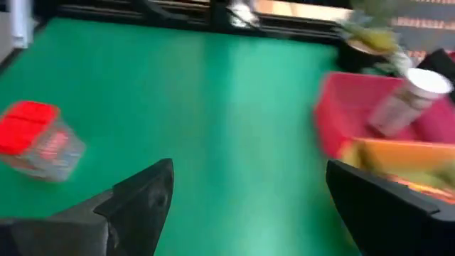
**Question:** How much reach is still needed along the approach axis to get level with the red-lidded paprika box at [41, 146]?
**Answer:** 5.2in.

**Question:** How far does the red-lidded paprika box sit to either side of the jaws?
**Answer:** 8.7in to the left.

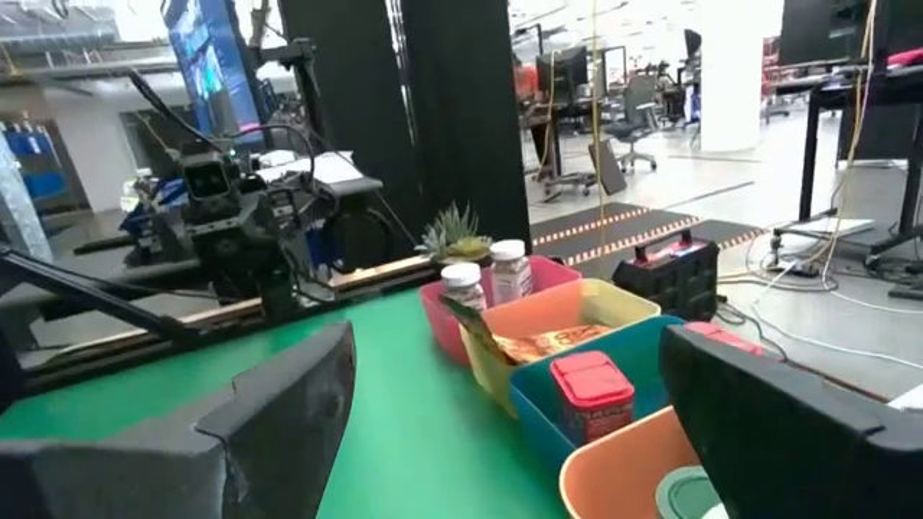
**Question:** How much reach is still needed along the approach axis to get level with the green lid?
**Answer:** 2.8in.

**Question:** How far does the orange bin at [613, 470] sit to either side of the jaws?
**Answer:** 3.2in to the right.

